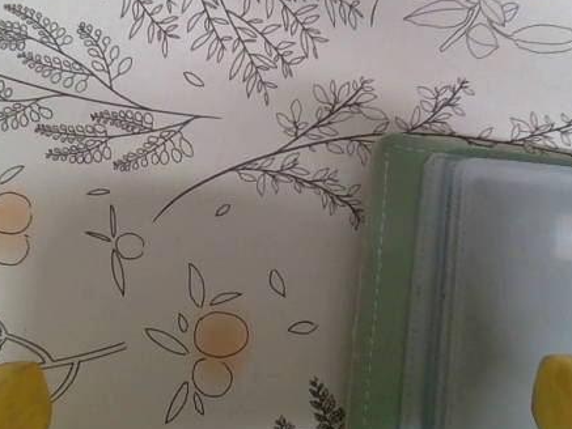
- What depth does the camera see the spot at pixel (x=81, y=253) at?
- The spot at pixel (x=81, y=253) sits about 0.121 m away.
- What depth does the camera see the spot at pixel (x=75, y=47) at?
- The spot at pixel (x=75, y=47) sits about 0.125 m away.
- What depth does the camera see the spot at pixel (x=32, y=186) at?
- The spot at pixel (x=32, y=186) sits about 0.121 m away.
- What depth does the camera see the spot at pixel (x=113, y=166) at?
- The spot at pixel (x=113, y=166) sits about 0.123 m away.
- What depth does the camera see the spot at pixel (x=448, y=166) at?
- The spot at pixel (x=448, y=166) sits about 0.122 m away.
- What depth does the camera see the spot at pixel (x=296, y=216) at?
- The spot at pixel (x=296, y=216) sits about 0.127 m away.
